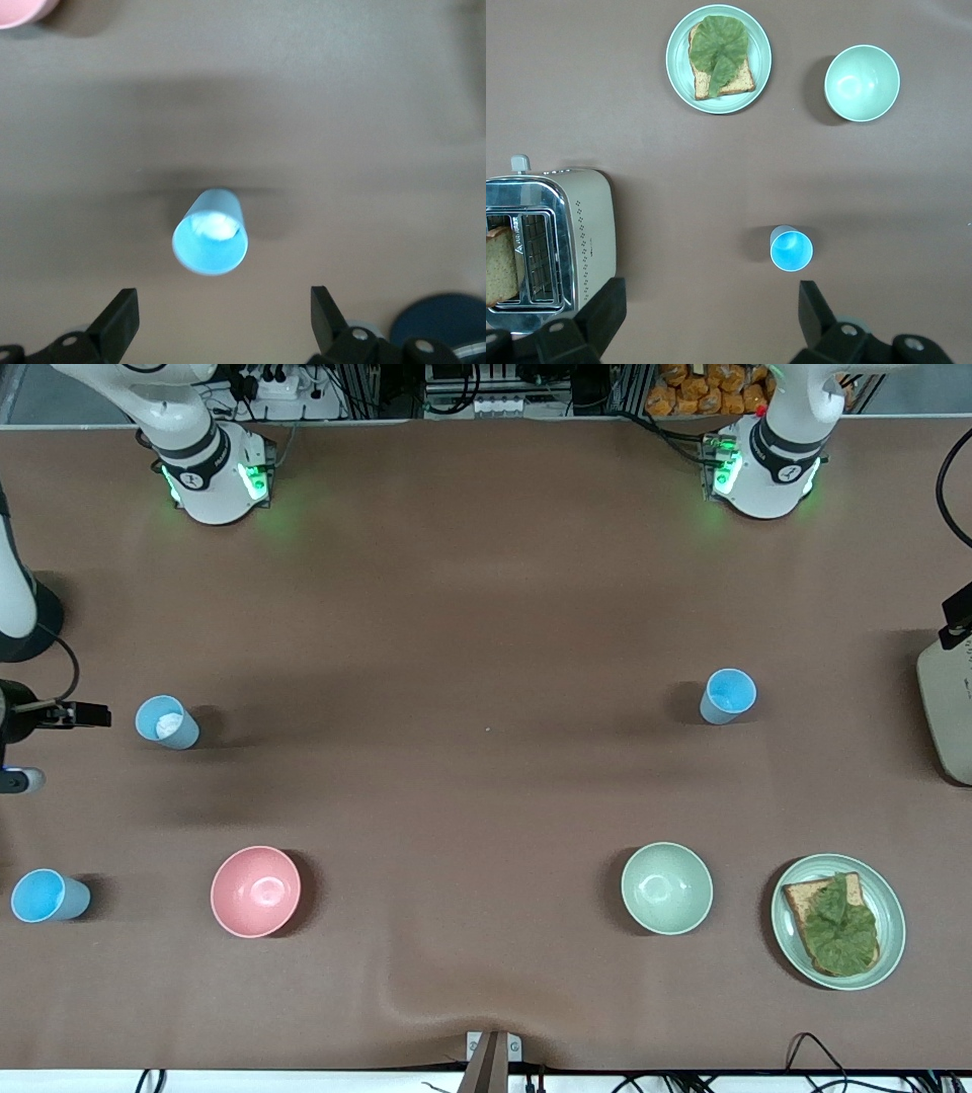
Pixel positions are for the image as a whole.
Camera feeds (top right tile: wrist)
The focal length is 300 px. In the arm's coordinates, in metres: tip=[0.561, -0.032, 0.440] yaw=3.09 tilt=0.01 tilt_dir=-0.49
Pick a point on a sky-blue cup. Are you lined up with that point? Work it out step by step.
Sky-blue cup: at (792, 249)
Spot straight below the gripper: (729, 197)
Gap right in the picture ≈ 0.125 m
Gap up in the picture ≈ -0.103 m
Picture right, in the arm's axes = (cos(yaw), sin(yaw)) = (cos(3.09), sin(3.09)) = (-0.999, 0.052)
Picture up, in the arm's axes = (-sin(yaw), cos(yaw)) = (-0.052, -0.999)
Move = gap right · picture right + gap up · picture up = 0.125 · (-0.999, 0.052) + (-0.103) · (-0.052, -0.999) = (-0.120, 0.109) m
New position = tip + move = (0.561, -0.032) + (-0.120, 0.109) = (0.441, 0.077) m
Distance to move = √((-0.120)² + 0.109²) = 0.162 m
Lined up (within 0.02 m)? 0.162 ≥ 0.02, so no
